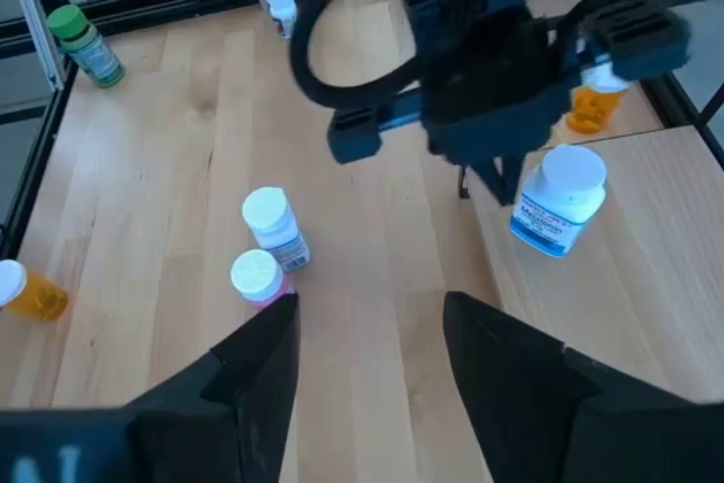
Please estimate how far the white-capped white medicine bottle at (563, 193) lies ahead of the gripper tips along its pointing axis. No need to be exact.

About 18 centimetres along the axis.

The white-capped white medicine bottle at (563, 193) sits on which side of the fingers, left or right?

Right, no doubt.

